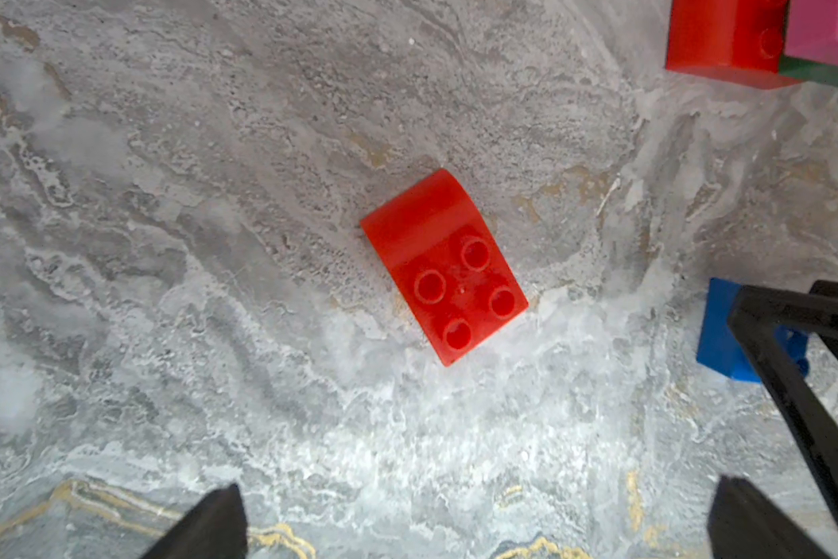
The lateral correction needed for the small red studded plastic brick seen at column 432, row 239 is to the left.
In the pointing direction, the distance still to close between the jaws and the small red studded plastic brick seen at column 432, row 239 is 7.1 centimeters.
